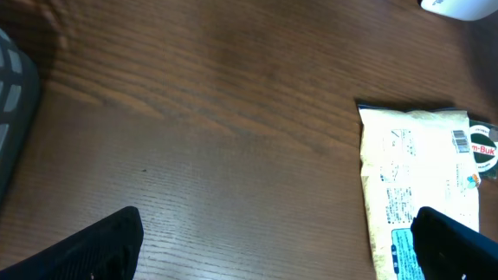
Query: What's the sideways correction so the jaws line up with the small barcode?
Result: Right: 0.198 metres.
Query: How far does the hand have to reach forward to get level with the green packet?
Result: 0.221 metres.
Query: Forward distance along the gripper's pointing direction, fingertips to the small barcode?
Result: 0.191 metres.
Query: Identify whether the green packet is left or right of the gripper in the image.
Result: Right.
